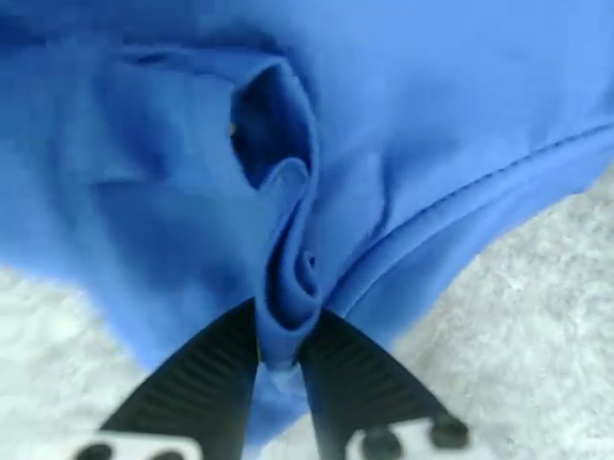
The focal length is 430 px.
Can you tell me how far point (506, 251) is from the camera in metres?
0.144

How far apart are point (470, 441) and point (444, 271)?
66 mm

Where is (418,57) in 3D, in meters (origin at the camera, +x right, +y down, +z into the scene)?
(0.029, -0.045, 0.112)

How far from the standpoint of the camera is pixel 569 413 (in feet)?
0.572

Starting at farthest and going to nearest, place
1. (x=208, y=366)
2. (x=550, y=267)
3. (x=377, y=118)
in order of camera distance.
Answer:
(x=550, y=267) → (x=377, y=118) → (x=208, y=366)

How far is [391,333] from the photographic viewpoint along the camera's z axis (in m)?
0.140

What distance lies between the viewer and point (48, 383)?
168 millimetres

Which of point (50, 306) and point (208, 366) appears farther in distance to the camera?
point (50, 306)

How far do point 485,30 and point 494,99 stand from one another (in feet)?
0.058

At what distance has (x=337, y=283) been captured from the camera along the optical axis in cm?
13.3

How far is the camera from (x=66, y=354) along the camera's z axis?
0.531 ft

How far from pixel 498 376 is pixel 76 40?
0.176 meters

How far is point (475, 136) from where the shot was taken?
120mm

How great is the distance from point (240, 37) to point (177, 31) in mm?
15

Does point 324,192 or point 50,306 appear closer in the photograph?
point 324,192

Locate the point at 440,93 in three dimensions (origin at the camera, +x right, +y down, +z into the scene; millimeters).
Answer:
(36, -37, 116)

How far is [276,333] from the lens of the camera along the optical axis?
0.115m
